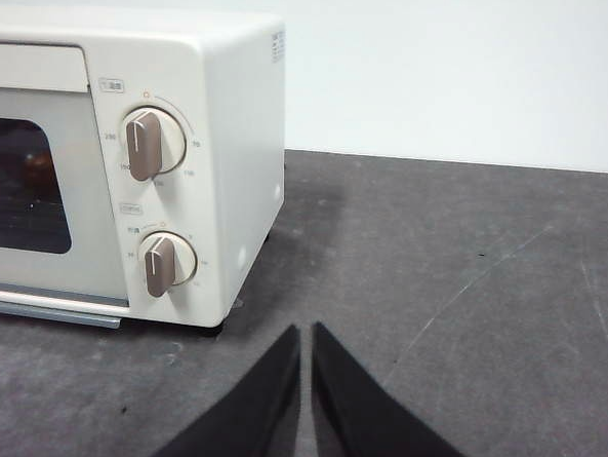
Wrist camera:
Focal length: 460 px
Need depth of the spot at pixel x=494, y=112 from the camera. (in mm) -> 677mm
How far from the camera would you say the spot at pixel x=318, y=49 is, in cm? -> 67.3cm
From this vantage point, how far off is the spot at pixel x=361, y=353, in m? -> 0.328m
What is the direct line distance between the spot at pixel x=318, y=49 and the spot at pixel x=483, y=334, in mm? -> 481mm
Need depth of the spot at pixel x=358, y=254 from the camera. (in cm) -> 45.2cm
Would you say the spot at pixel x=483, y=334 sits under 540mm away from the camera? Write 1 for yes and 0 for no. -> 1
